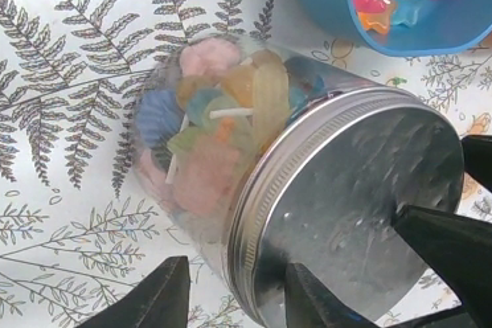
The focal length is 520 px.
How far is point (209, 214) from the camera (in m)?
0.155
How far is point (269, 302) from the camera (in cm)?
14.9
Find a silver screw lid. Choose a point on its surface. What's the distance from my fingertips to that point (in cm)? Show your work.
Where the fingertips would meet: at (234, 272), depth: about 14.9 cm
Silver screw lid: at (369, 152), depth: about 14.3 cm
Ahead = object depth - fingertip depth = 14.3 - 14.9 = -0.6 cm
Right of the fingertips: about 3.7 cm
Down from the fingertips: about -3.4 cm
Straight-line distance = sqrt(ahead^2 + right^2 + down^2) = sqrt((-0.6)^2 + 3.7^2 + (-3.4)^2) = 5.1 cm
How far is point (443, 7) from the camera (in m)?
0.247
